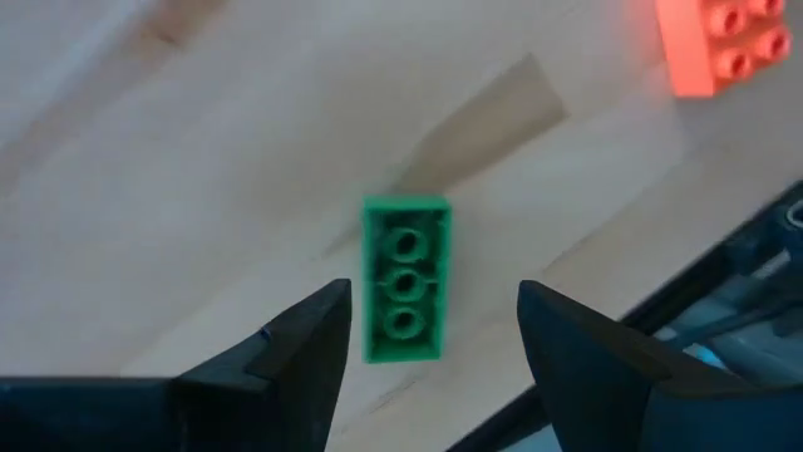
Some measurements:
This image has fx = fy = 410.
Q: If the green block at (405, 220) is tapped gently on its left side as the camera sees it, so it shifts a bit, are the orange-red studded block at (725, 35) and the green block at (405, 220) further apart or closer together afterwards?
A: closer together
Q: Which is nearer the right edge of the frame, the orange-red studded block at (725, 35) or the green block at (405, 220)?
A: the orange-red studded block
